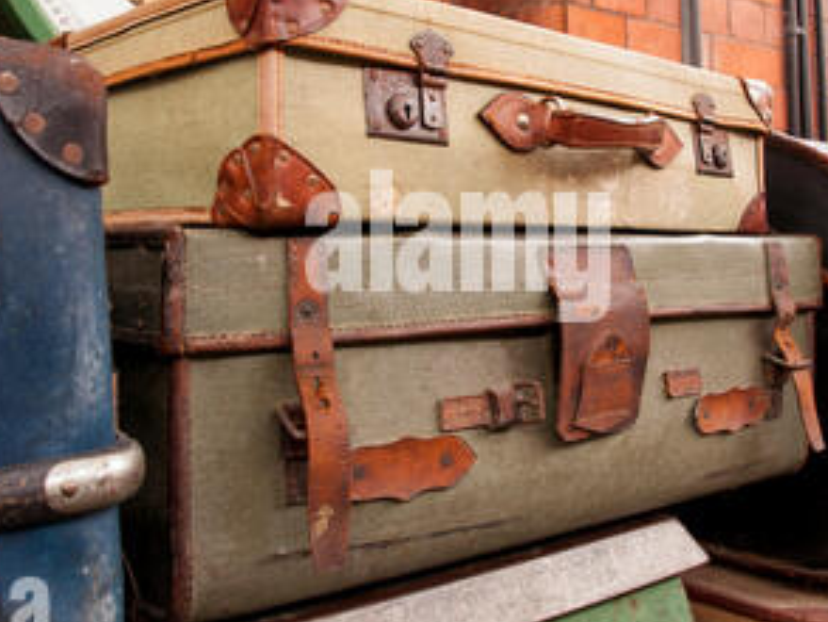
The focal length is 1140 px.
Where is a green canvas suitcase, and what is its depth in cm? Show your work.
Position in the image: (436, 397)
Opposite edges: (131, 431), (809, 351)
Size in pixels = sqrt((809 - 131)**2 + (431 - 351)**2) = 683 px
Real size ~ 61.8 cm
Depth = focal length * real size / size in pixels = 1140 * 61.8 / 683 = 103.2 cm
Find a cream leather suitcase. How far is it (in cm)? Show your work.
Position in the image: (414, 117)
Opposite edges: (63, 43), (758, 156)
Size in pixels = sqrt((758 - 63)**2 + (156 - 43)**2) = 704 px
Real size ~ 67.5 cm
Depth = focal length * real size / size in pixels = 1140 * 67.5 / 704 = 109.3 cm
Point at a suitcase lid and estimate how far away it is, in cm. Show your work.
Position in the image: (255, 312)
Opposite edges: (114, 295), (815, 278)
Size in pixels = sqrt((815 - 114)**2 + (295 - 278)**2) = 701 px
Real size ~ 58.4 cm
Depth = focal length * real size / size in pixels = 1140 * 58.4 / 701 = 95.0 cm
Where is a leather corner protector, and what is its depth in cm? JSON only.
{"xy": [49, 103], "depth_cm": 77.8}
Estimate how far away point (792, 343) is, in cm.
135.3
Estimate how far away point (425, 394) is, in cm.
103.8
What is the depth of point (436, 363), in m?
1.051
